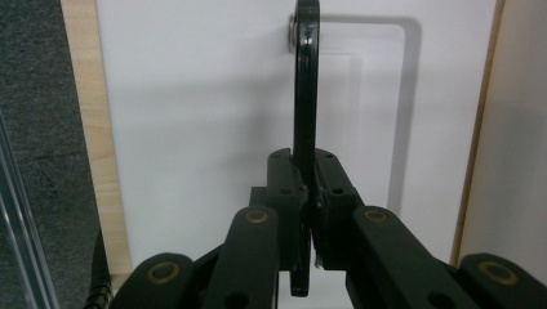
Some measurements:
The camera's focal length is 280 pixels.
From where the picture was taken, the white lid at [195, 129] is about 16 centimetres away.
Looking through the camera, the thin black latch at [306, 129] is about 9 centimetres away.
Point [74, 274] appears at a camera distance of 92 centimetres.
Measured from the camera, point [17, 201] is 82 centimetres away.
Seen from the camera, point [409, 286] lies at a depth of 5 centimetres.
